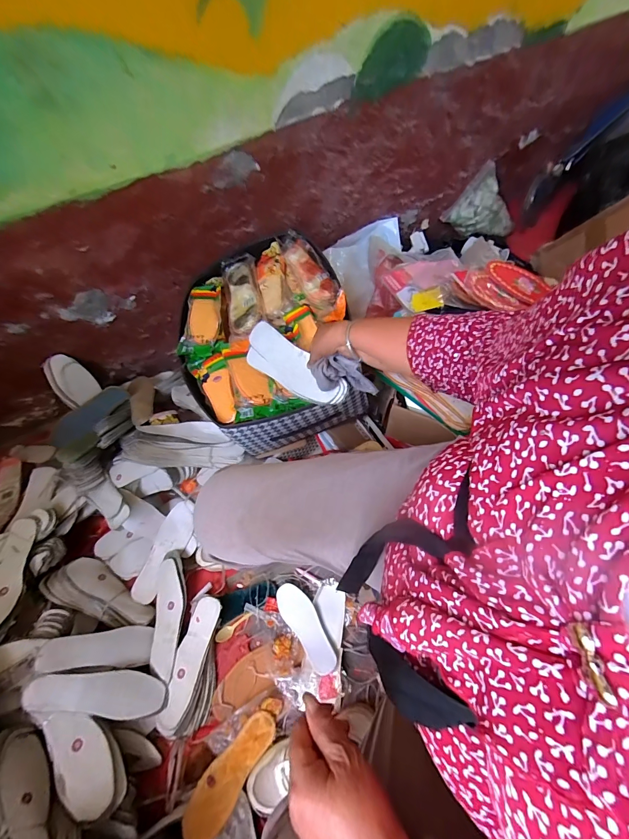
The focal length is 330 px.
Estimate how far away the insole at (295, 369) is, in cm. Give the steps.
Edge pixels: (250, 333), (342, 401)
Real size ≈ 20.9 cm
Size in pixels = √((342 − 250)² + (401 − 333)²) = 114 px
Depth = focal length × real size ÷ size in pixels = 330 × 20.9 ÷ 114 = 60.5 cm
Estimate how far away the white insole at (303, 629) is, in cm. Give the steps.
Edge pixels: (281, 585), (333, 672)
Real size ≈ 20.4 cm
Size in pixels = √((333 − 281)² + (672 − 585)²) = 101 px
Depth = focal length × real size ÷ size in pixels = 330 × 20.4 ÷ 101 = 66.7 cm
